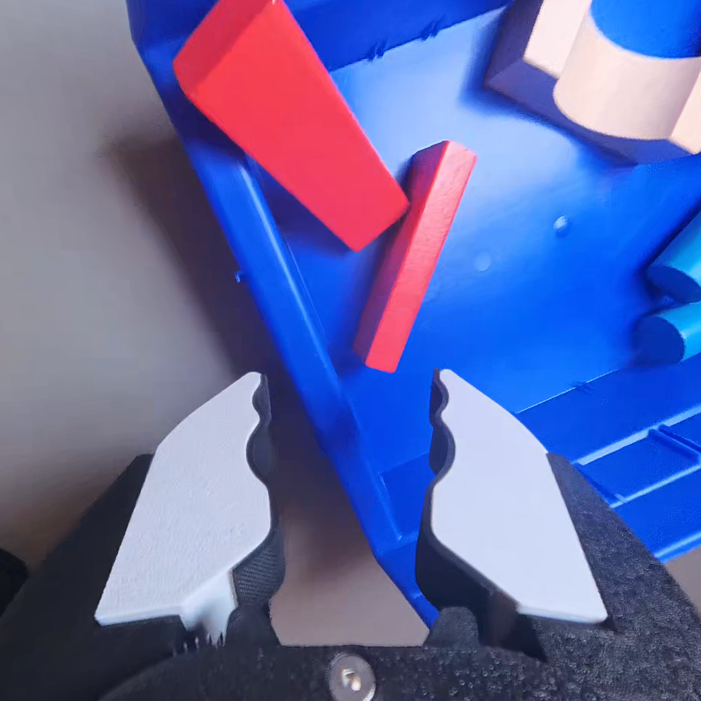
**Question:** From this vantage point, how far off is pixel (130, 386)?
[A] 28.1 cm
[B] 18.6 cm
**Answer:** [B] 18.6 cm

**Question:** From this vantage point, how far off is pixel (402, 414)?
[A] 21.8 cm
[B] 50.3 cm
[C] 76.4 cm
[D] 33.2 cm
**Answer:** [A] 21.8 cm

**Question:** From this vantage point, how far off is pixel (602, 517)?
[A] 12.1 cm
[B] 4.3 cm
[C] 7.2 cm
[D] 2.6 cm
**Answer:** [C] 7.2 cm

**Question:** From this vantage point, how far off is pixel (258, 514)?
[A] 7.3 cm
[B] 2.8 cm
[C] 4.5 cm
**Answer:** [A] 7.3 cm

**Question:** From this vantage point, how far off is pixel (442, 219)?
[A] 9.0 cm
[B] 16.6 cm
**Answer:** [B] 16.6 cm

